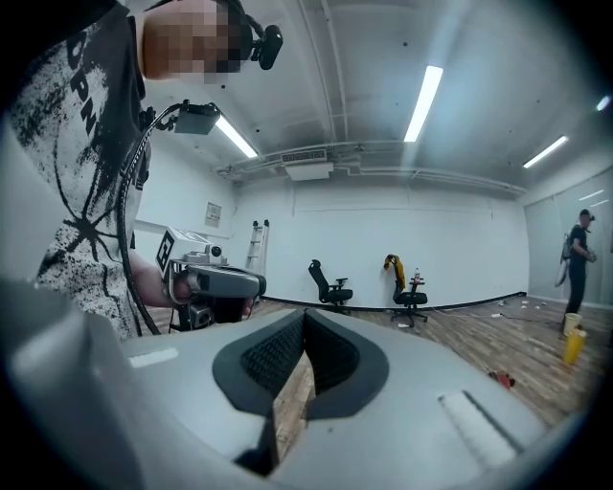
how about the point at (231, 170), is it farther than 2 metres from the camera yes
